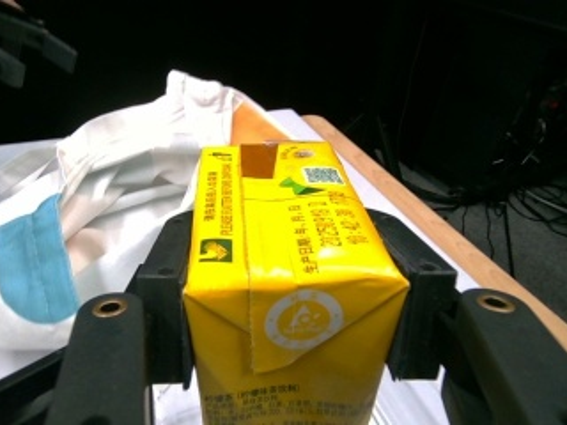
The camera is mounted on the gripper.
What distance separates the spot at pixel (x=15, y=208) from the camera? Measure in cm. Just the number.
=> 31.8
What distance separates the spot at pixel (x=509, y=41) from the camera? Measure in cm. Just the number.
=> 134.3
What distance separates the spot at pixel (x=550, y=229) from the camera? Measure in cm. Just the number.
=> 164.5
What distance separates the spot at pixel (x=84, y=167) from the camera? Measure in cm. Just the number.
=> 37.0
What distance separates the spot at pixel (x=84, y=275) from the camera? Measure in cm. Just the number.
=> 29.0
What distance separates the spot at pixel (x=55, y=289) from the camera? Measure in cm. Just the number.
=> 24.6
